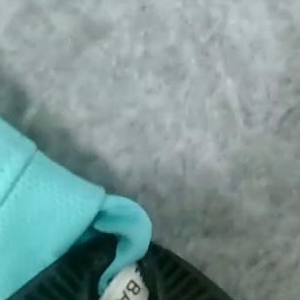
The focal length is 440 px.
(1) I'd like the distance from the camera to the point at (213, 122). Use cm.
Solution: 11.8
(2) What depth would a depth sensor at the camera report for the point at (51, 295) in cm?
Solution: 9.8
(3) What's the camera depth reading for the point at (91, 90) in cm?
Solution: 11.2
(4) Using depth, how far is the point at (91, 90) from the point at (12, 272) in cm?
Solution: 4.8
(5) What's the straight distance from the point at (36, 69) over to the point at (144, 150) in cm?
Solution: 3.3
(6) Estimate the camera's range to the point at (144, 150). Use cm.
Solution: 11.7
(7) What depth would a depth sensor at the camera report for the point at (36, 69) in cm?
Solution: 10.9
